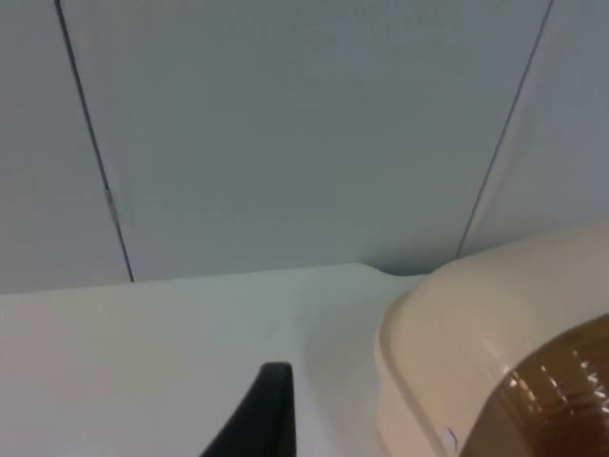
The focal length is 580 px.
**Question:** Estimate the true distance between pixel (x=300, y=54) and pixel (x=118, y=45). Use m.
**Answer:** 0.143 meters

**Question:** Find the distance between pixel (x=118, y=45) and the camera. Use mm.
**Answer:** 451 millimeters

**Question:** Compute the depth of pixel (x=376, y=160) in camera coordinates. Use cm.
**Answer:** 59.3 centimeters

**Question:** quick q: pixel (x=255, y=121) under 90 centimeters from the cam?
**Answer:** yes

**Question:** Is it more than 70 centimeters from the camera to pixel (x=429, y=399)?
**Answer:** no

